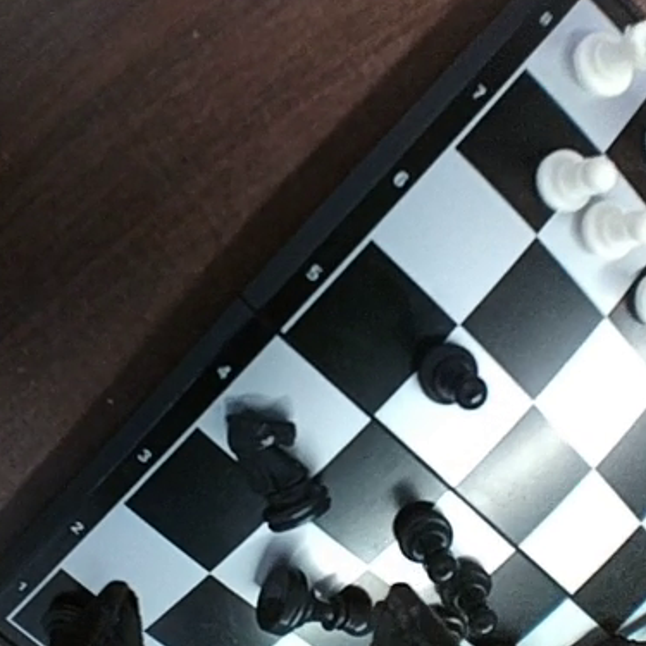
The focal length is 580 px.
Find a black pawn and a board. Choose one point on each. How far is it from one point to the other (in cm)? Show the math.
Black pawn: at (448, 367), depth ≈ 13.8 cm
Board: at (590, 484), depth ≈ 14.6 cm
Offset across the image ≈ 6.2 cm
Depth offset = 14.6 − 13.8 = 0.8 cm
Distance = √(offset across the image² + depth offset²) = √(6.2² + 0.8²) = 6.3 cm
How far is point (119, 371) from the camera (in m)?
0.163
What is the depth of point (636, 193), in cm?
13.5
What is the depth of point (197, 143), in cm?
15.4
